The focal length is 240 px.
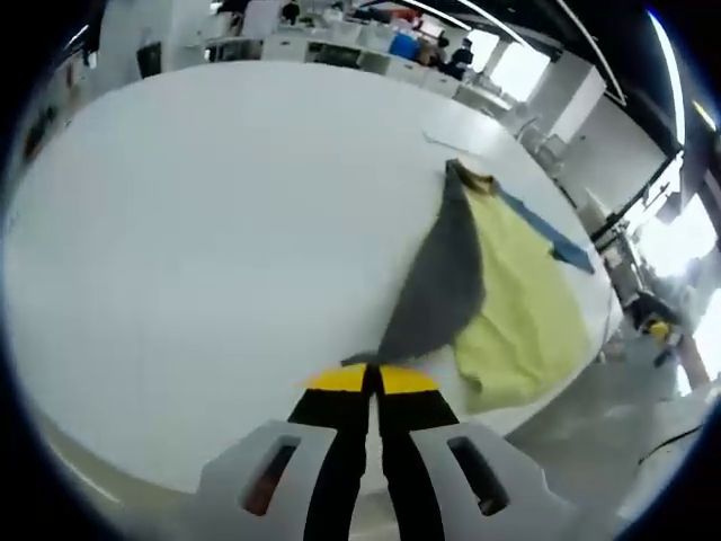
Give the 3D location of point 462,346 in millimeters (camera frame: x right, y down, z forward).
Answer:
(101, 91, 238)

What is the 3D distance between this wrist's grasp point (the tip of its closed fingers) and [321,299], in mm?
110

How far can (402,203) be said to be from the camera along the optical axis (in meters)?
0.337

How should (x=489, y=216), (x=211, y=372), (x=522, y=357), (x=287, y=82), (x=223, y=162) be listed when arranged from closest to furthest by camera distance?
1. (x=211, y=372)
2. (x=522, y=357)
3. (x=223, y=162)
4. (x=489, y=216)
5. (x=287, y=82)

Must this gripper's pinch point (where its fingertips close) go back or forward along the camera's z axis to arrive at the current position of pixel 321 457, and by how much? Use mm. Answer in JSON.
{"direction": "back", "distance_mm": 79}

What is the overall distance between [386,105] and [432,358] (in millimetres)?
651

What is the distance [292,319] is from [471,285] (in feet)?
0.674

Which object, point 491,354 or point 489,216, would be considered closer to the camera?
point 491,354

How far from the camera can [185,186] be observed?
0.239 m

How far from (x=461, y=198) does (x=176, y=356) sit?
0.438m

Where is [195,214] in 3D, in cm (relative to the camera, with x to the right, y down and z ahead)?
(-20.7, -5.8, 22.4)

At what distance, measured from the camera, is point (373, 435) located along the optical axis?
0.547 feet

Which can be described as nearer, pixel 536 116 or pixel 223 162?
pixel 223 162

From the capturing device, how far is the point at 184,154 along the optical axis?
0.267 meters

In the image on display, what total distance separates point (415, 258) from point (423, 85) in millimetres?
2456

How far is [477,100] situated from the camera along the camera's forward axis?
101.40 inches

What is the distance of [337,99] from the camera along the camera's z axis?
505mm

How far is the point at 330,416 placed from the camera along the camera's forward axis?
65 millimetres

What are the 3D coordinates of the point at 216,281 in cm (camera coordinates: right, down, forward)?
(-14.8, 1.7, 19.7)

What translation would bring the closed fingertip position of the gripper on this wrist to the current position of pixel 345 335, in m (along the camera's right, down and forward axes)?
(-0.020, 0.015, 0.087)

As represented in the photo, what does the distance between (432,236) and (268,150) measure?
279mm

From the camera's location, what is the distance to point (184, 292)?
0.585 ft

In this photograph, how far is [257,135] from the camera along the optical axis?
33.5 cm

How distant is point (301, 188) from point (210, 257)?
147mm

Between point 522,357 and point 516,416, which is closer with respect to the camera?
point 516,416

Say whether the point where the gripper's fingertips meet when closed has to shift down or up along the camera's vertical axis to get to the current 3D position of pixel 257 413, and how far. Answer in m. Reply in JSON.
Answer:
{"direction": "down", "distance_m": 0.070}

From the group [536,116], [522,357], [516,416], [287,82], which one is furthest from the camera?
[536,116]
